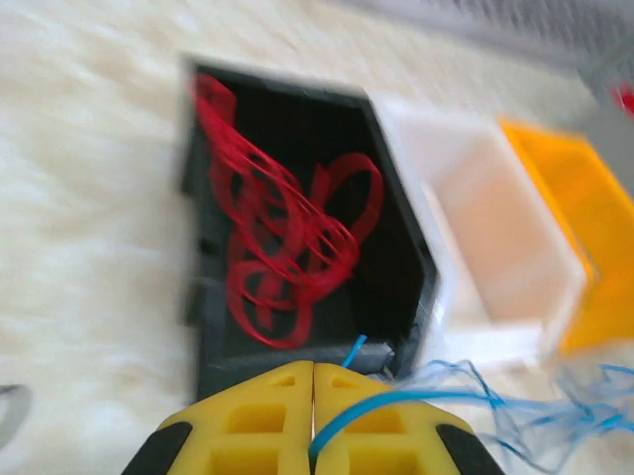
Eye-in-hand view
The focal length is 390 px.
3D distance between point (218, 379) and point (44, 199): 15.4 centimetres
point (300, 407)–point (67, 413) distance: 16.1 centimetres
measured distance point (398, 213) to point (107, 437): 18.2 centimetres
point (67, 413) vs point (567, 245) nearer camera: Point (67, 413)
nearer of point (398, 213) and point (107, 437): Point (107, 437)
